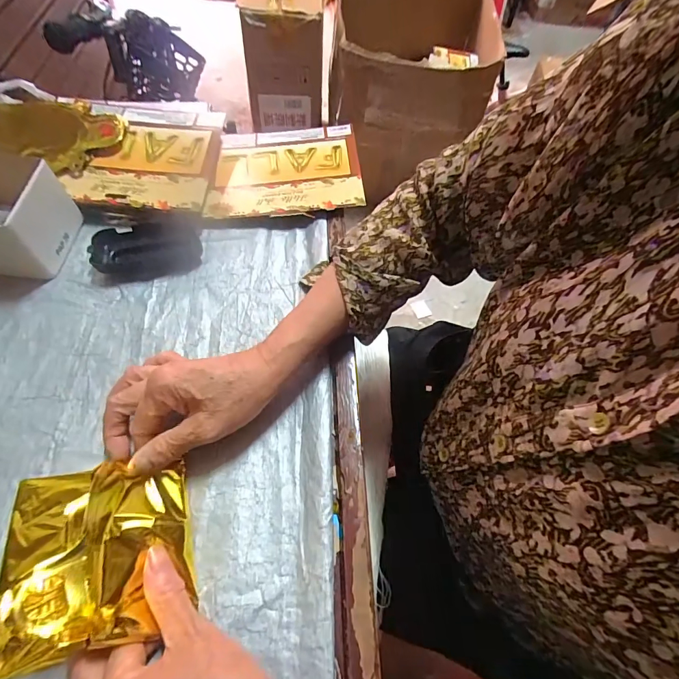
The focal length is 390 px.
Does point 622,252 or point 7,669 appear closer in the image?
point 622,252

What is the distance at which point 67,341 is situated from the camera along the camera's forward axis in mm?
382

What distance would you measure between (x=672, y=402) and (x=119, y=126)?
1.942 feet

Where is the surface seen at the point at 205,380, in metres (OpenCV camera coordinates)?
(-0.101, 0.031, 0.293)

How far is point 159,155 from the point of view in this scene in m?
0.473

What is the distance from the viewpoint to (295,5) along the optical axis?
1240 mm

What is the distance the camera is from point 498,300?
0.957 feet

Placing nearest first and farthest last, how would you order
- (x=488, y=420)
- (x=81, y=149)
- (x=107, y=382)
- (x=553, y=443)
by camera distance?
(x=553, y=443), (x=488, y=420), (x=107, y=382), (x=81, y=149)

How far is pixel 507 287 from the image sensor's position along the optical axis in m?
0.283

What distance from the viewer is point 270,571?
0.956 ft

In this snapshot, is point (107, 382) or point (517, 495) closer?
point (517, 495)

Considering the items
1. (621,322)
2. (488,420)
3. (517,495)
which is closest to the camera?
(621,322)

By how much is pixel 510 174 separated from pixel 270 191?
294 millimetres

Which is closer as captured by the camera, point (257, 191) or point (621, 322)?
point (621, 322)

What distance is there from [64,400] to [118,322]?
8.8 cm

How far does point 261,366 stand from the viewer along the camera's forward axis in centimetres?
30.5

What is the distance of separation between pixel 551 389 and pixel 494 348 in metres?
0.056

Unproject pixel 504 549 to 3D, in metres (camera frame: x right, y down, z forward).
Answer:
(0.114, 0.145, 0.268)

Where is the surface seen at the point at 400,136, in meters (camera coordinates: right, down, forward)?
(0.197, -0.659, 1.266)

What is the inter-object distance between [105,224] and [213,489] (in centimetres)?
34.5

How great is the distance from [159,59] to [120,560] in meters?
0.967

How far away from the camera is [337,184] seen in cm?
47.6

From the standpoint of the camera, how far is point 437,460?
337 millimetres
